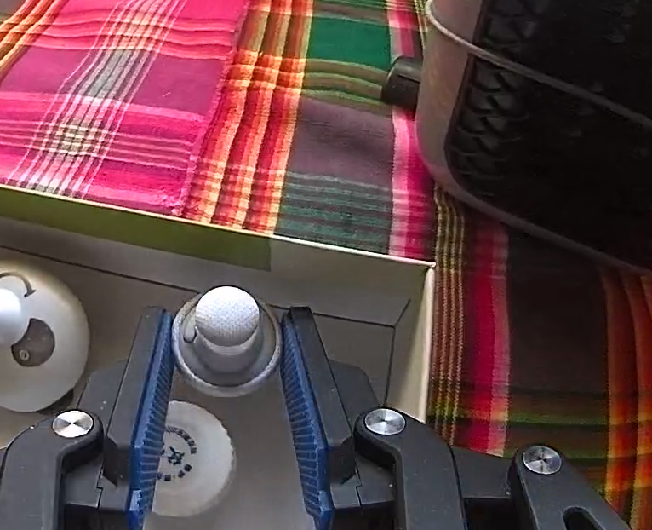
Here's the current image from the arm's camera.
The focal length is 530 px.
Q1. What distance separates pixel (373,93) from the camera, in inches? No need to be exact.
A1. That's 8 in.

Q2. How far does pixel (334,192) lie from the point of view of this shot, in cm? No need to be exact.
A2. Close to 17 cm.

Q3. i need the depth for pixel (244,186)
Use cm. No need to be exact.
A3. Looks like 17 cm.

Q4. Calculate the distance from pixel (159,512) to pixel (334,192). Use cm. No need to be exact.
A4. Somewhere around 11 cm.

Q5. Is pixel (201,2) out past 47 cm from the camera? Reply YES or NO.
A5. NO

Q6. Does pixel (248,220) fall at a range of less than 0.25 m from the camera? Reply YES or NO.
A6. YES

